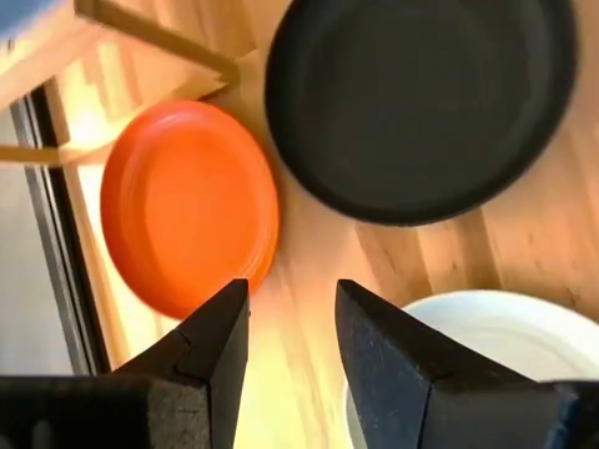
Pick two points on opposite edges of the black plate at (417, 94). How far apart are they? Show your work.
True span ~ 19.2 cm
Edge pixels: (267, 112), (563, 112)
Span in the image = 563 - 267 = 296 px
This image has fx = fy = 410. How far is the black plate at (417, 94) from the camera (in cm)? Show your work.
Depth = focal length * true span / span in the image = 410 * 19.2 / 296 = 26.6 cm
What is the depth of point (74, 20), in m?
0.208
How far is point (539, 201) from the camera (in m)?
0.259
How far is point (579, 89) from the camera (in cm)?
24.4
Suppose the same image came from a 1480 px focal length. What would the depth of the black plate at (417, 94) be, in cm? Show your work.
Depth = focal length * true span / span in the image = 1480 * 19.2 / 296 = 96.0 cm
